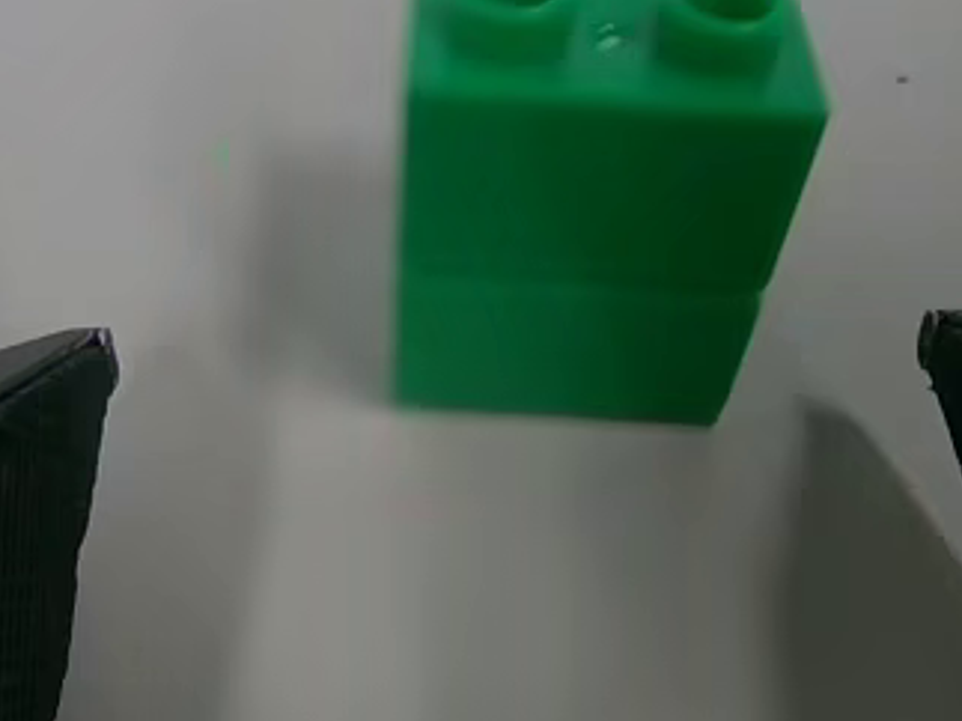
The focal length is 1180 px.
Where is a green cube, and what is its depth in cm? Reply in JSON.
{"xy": [606, 180], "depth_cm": 9.5}
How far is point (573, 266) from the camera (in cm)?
10.2
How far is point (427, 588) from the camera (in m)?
0.10
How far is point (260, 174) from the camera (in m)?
0.14
